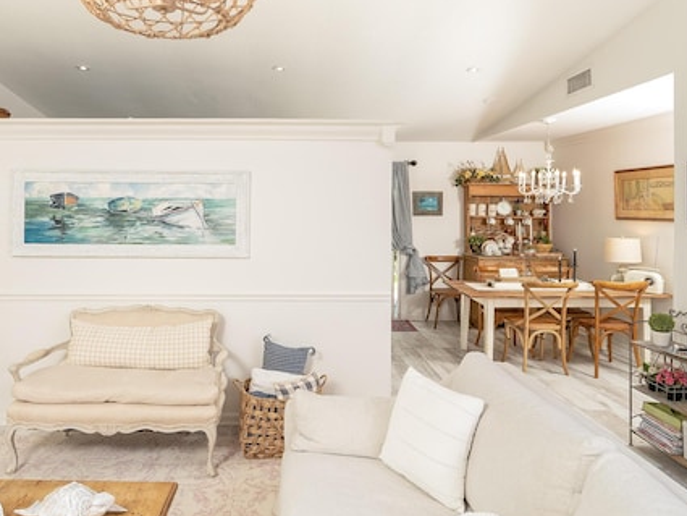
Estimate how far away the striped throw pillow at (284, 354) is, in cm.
323.8
